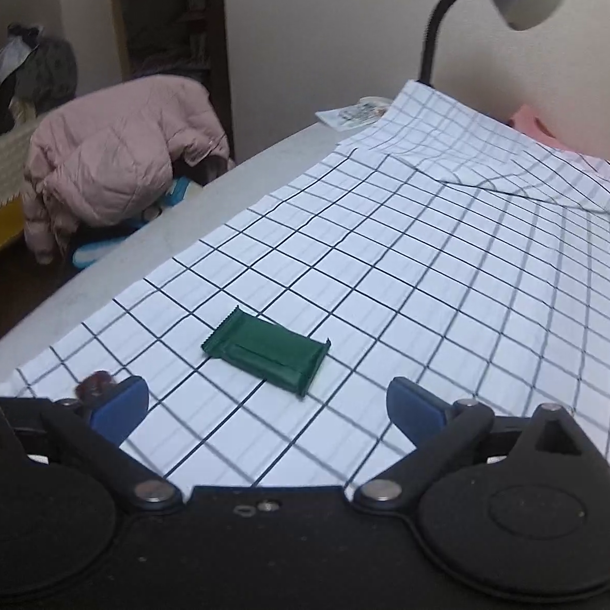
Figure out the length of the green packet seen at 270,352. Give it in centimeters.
about 8.7 cm
